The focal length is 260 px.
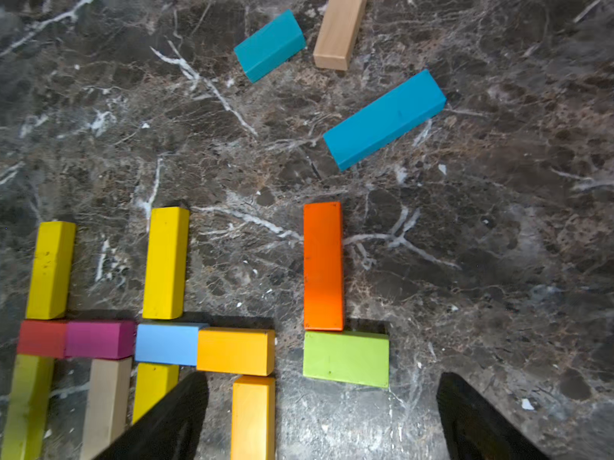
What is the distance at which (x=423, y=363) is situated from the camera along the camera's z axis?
0.177 metres

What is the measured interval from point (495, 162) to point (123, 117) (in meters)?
0.357

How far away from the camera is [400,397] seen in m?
0.177

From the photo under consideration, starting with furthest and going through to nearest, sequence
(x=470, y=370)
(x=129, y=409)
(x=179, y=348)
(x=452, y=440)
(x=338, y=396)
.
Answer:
(x=129, y=409), (x=179, y=348), (x=338, y=396), (x=470, y=370), (x=452, y=440)

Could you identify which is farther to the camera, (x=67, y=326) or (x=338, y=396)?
(x=67, y=326)

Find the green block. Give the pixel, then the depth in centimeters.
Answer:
[346, 358], 17.7 centimeters

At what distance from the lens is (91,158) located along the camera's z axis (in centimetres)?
29.5

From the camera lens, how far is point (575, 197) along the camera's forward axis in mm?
167

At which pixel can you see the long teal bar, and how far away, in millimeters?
(384,119), 197 millimeters

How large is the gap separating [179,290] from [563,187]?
11.99 inches

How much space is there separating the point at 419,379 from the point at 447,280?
6.8cm

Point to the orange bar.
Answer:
(322, 266)

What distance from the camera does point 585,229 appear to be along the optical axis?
16.2cm

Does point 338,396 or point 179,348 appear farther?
point 179,348

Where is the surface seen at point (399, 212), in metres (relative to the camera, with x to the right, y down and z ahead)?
(0.072, -0.012, 0.197)

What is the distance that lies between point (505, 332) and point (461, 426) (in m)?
0.125

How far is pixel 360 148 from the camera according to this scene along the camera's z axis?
199 mm

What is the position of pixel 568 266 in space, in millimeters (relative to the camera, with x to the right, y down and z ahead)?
(174, 23, 162)

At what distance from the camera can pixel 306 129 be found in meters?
0.230

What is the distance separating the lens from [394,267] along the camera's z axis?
7.55 inches
